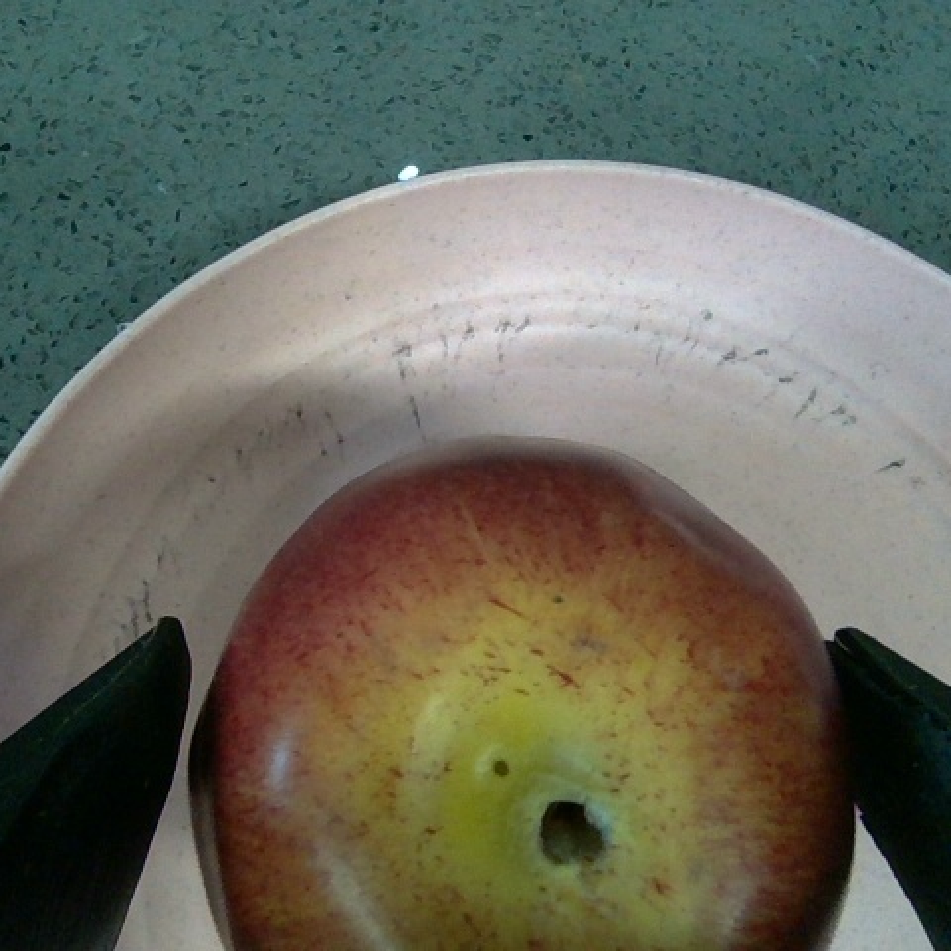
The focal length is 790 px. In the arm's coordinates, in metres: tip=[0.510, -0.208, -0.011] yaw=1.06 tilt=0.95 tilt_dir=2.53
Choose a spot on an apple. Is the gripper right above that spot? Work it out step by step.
Apple: at (522, 704)
Spot straight below the gripper: (495, 653)
Error right in the picture: about -0.005 m (measured in the arm's xy plane; from this camera angle, the point appears right of the landing spot)
Error up in the picture: about -0.011 m
Picture right, in the arm's axes = (cos(yaw), sin(yaw)) = (cos(1.06), sin(1.06)) = (0.489, 0.872)
Picture up, in the arm's axes = (-sin(yaw), cos(yaw)) = (-0.872, 0.489)
Move = error right * picture right + error up * picture up = -0.005 * (0.489, 0.872) + (-0.011) * (-0.872, 0.489) = (0.007, -0.010) m
Goal = tip + move = (0.510, -0.208) + (0.007, -0.010) = (0.517, -0.218) m
Length of the move = sqrt(0.007^2 + (-0.010)^2) = 0.012 m
Lined up (within 0.02 m)? 0.012 < 0.02, so yes
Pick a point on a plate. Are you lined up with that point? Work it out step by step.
Plate: at (698, 325)
Spot straight below the gripper: (495, 653)
Error right in the picture: about 0.051 m
Error up in the picture: about 0.074 m
Picture right, in the arm's axes = (cos(yaw), sin(yaw)) = (cos(1.06), sin(1.06)) = (0.489, 0.872)
Picture up, in the arm's axes = (-sin(yaw), cos(yaw)) = (-0.872, 0.489)
Move = error right * picture right + error up * picture up = 0.051 * (0.489, 0.872) + 0.074 * (-0.872, 0.489) = (-0.040, 0.081) m
Goal = tip + move = (0.510, -0.208) + (-0.040, 0.081) = (0.470, -0.127) m
Length of the move = sqrt((-0.040)^2 + 0.081^2) = 0.090 m
Lined up (within 0.02 m)? 0.090 >= 0.02, so no
